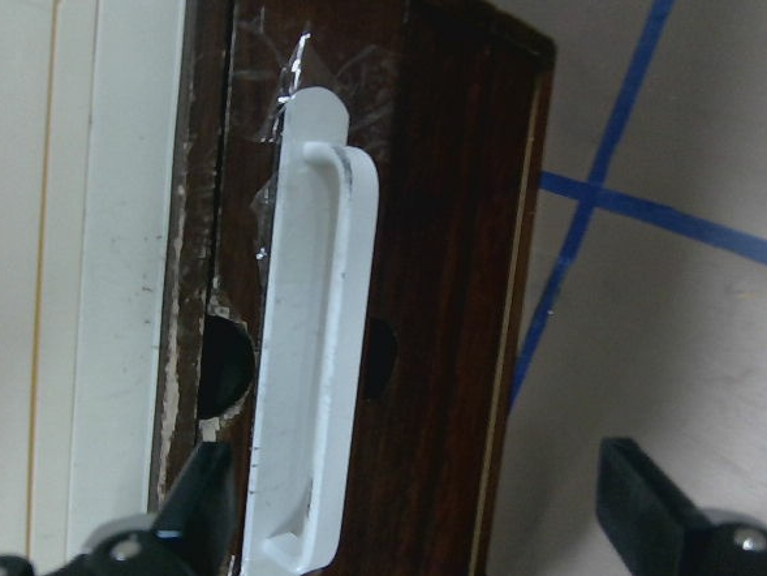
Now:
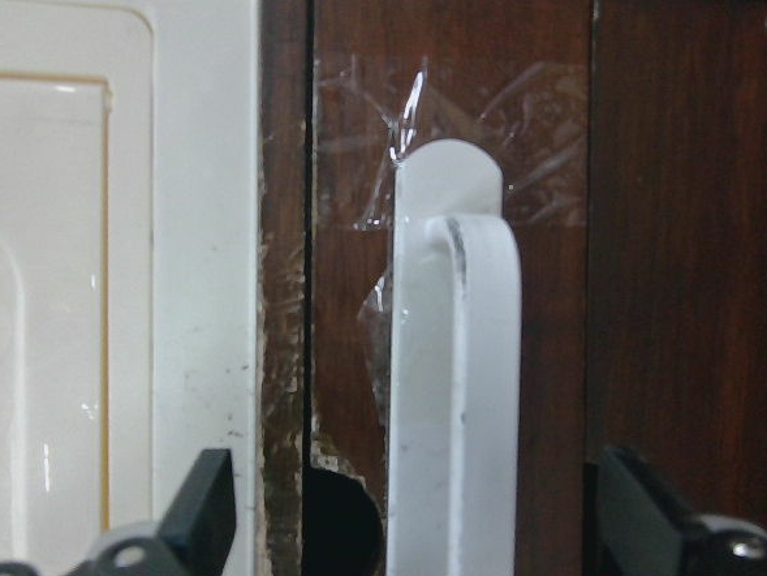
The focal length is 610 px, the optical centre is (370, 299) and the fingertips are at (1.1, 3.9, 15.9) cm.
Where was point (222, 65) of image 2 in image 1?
out of view
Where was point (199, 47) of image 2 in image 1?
out of view
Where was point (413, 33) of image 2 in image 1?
[302, 1]
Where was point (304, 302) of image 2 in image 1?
[214, 191]
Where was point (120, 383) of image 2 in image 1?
[55, 242]
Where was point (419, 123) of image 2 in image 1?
[302, 70]
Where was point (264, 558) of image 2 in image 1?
[174, 382]
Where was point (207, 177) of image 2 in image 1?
[141, 79]
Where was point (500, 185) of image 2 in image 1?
[348, 126]
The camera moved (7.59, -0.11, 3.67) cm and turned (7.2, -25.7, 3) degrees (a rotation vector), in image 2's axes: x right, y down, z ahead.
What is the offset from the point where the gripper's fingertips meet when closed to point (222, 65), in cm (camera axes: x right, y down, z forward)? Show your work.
Match in image 1: out of view, so can't triangulate
Estimated depth ≈ 16.7 cm
Right of the camera = (x − centre x) × depth ÷ focal length = (222 − 370) × 16.7 ÷ 610 = -4.1 cm
Down from the camera = (y − centre y) × depth ÷ focal length = (65 − 299) × 16.7 ÷ 610 = -6.4 cm
From the fingertips = (right, down, depth) − fingertips = (-4.1, -6.4, 16.7) − (1.1, 3.9, 15.9) = (-5.2, -10.3, 0.8) cm
Would the fingertips close on that exact spot? no
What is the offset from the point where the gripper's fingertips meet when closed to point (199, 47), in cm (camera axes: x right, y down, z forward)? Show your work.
Match in image 1: out of view, so can't triangulate
Estimated depth ≈ 16.7 cm
Right of the camera = (x − centre x) × depth ÷ focal length = (199 − 370) × 16.7 ÷ 610 = -4.7 cm
Down from the camera = (y − centre y) × depth ÷ focal length = (47 − 299) × 16.7 ÷ 610 = -6.9 cm
From the fingertips = (right, down, depth) − fingertips = (-4.7, -6.9, 16.7) − (1.1, 3.9, 15.9) = (-5.8, -10.8, 0.8) cm
Would the fingertips close on that exact spot? no
